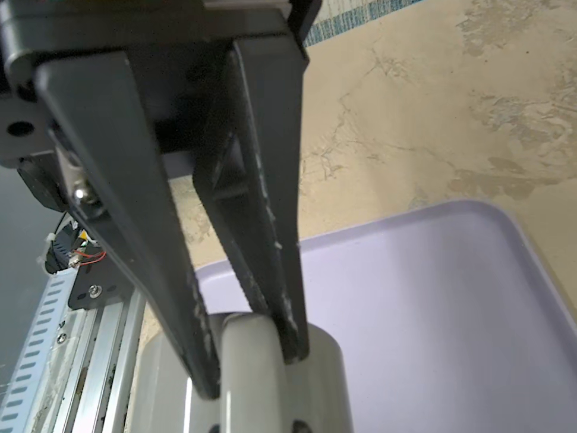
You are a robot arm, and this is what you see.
how far away is the grey handle located at x=249, y=347 from the camera in this shot
No need to be exact. 4 in
For my depth test, please say which of the surface at x=225, y=422 and the surface at x=39, y=236 is the farther object. the surface at x=39, y=236
Tell me how far into the scene the surface at x=404, y=343 sits, measured from the camera. No need to be exact. 11 in
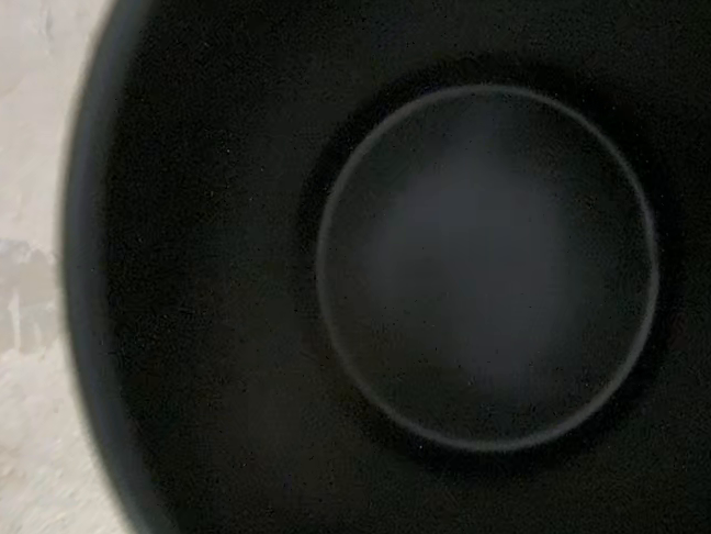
how far away is the surface at x=22, y=520 from the camera in this shot
No need to be exact. 7 in
For my depth test, please say which of the surface at x=90, y=378 and the surface at x=659, y=289 is the farther object. the surface at x=659, y=289
Tell me how far into the scene the surface at x=666, y=311 sits, measured from the camera. No need to be exact. 5 in
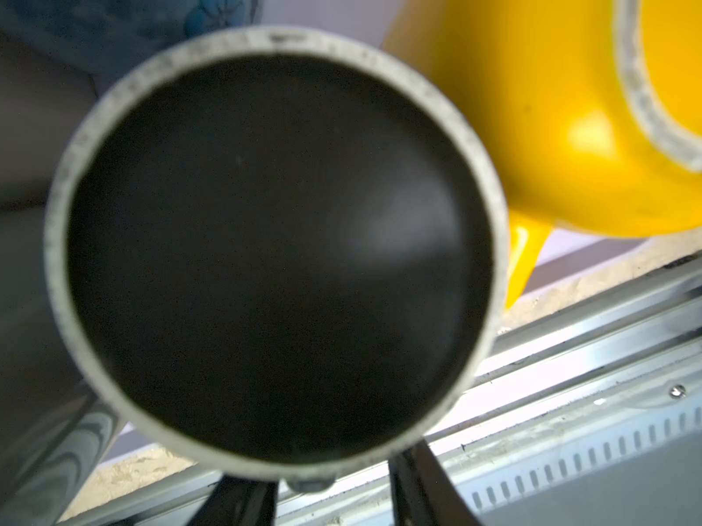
how far away is the surface at x=646, y=450 from the camera in this shot
No need to be exact. 9 in
For my depth test, please say which of the surface at x=186, y=492 and the surface at x=269, y=433 is the farther object. the surface at x=186, y=492
Tell me how far into the scene the surface at x=535, y=349 sits, measured from the camera. No need to be exact. 7 in
